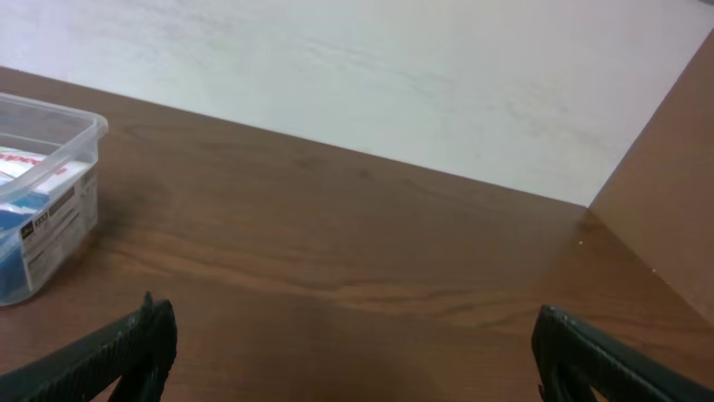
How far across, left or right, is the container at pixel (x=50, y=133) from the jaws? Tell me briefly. Maybe 26 centimetres to the left.
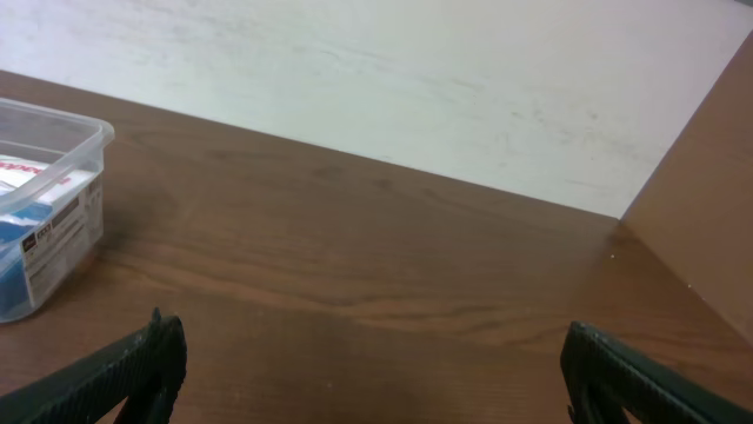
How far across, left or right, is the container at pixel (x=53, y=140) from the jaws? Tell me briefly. Maybe 26 centimetres to the left.
